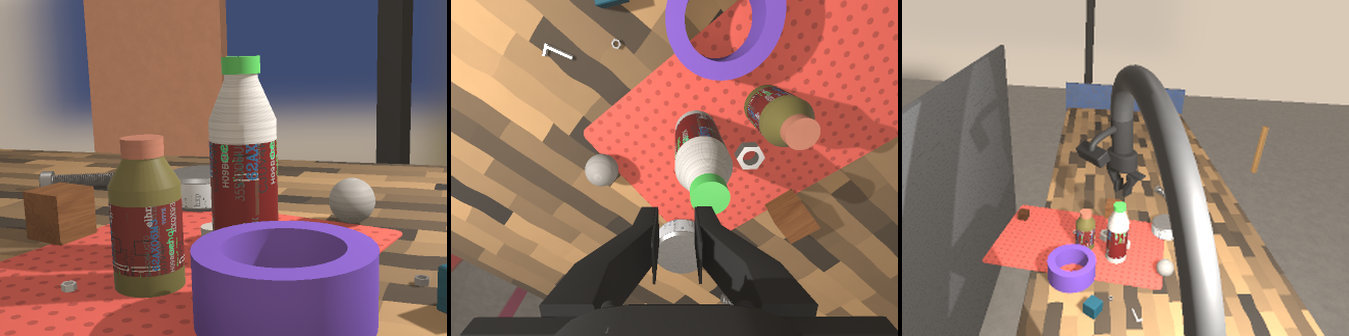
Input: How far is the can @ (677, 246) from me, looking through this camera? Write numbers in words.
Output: Thirty-eight centimetres
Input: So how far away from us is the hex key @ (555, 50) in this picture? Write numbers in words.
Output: Twenty-nine centimetres
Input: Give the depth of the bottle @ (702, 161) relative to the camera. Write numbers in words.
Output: Twenty-one centimetres
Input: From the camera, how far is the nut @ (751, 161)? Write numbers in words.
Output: Thirty-five centimetres
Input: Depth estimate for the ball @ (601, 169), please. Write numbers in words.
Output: Thirty-two centimetres
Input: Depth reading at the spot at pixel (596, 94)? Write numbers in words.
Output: Thirty-two centimetres
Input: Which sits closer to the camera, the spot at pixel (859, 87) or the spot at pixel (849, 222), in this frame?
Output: The spot at pixel (859, 87)
